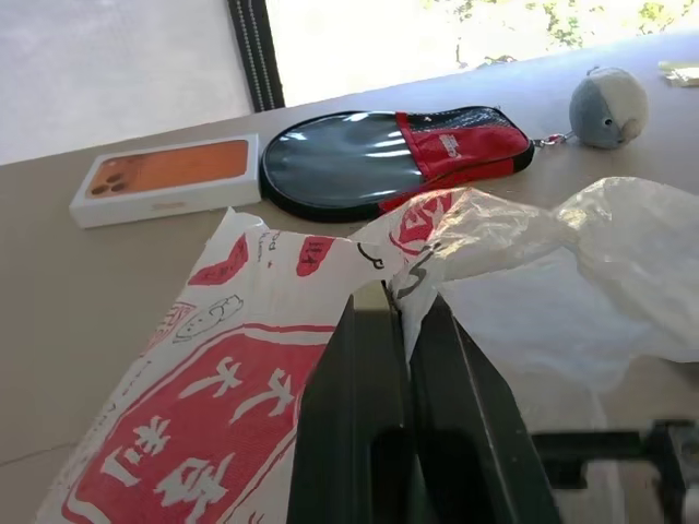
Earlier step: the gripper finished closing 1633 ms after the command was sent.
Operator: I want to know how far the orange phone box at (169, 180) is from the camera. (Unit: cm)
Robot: 42.6
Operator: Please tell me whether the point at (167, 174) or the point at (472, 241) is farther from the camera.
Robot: point at (167, 174)
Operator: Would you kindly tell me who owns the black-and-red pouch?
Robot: I'm sorry, but I can't tell from the photo who owns the pouch.
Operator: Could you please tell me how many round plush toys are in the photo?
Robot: One plush toy
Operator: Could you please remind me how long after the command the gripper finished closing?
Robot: The gripper finished closing 1633 ms after the command was sent.
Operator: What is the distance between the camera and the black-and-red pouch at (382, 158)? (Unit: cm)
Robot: 43.3
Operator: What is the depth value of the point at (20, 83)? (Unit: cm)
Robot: 65.0
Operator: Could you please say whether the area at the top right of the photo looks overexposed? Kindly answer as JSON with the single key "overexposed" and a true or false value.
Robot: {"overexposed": true}
